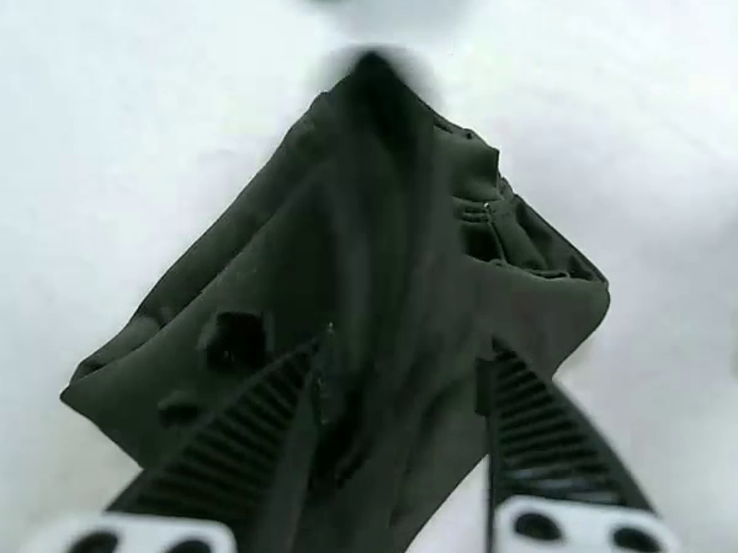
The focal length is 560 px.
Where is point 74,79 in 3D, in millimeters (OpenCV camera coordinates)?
(-109, -73, 207)

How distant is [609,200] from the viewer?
0.639 feet

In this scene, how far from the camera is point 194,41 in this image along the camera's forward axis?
0.662 feet

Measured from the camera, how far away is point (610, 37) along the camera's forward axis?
0.628 ft

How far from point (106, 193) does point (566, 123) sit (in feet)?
0.554

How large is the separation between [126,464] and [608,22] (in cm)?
23.8

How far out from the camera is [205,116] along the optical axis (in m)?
0.204

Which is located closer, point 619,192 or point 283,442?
point 283,442

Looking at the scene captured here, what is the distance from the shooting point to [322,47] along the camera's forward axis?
19.9 centimetres

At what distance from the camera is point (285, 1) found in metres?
0.199

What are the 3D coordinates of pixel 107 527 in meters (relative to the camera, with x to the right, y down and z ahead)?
(-0.034, 0.033, 0.074)

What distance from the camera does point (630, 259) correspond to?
0.642 ft

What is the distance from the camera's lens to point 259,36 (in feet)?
0.656

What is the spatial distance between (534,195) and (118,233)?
0.502ft

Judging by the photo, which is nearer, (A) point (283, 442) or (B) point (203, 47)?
(A) point (283, 442)

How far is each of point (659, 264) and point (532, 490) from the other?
0.464 ft

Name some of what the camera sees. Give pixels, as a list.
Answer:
- dark olive shirt (387,223)
